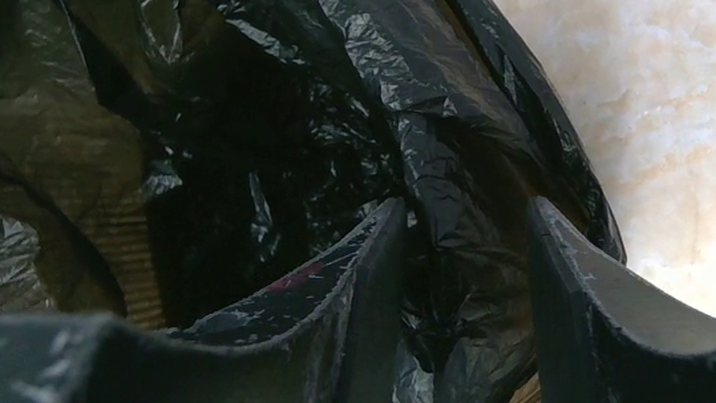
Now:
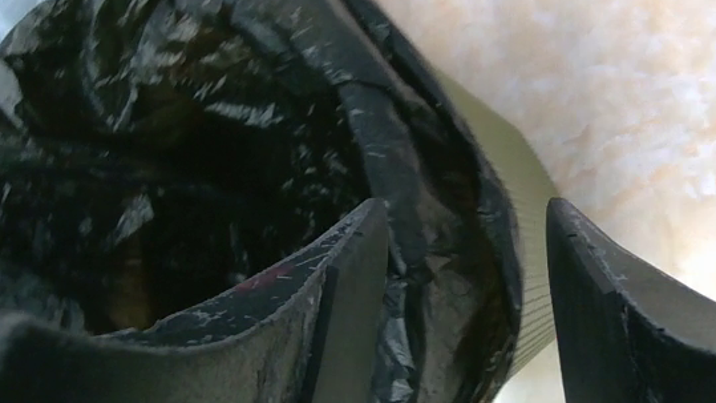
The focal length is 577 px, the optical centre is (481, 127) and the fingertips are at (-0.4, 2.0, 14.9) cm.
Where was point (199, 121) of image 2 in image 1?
[219, 30]
